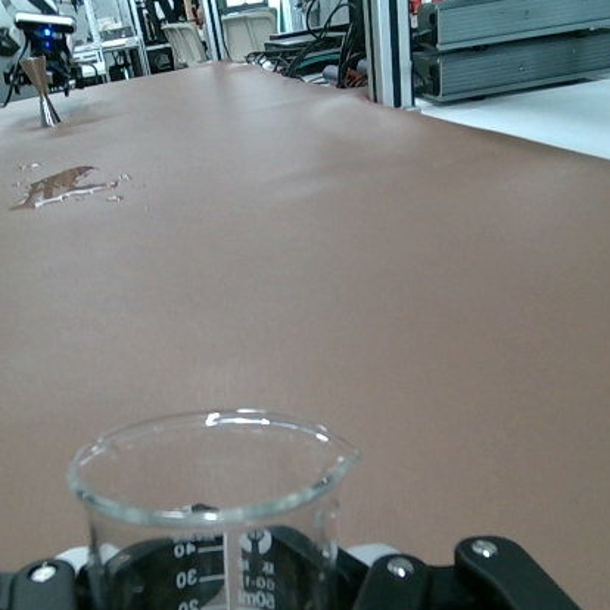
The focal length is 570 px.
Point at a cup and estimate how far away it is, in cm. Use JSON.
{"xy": [214, 550], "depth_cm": 10.0}
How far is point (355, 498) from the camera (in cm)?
18.7
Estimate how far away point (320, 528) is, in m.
0.11
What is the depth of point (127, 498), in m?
0.13
